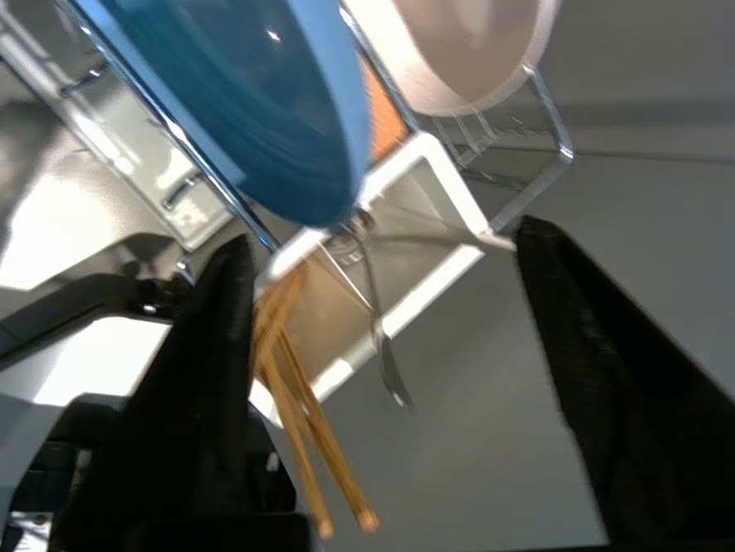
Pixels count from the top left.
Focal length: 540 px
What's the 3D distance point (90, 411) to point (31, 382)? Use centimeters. 6.9 cm
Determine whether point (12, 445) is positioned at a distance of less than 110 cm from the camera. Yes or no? yes
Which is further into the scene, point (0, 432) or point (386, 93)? point (0, 432)
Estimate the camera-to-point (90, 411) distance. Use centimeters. 59.7 cm
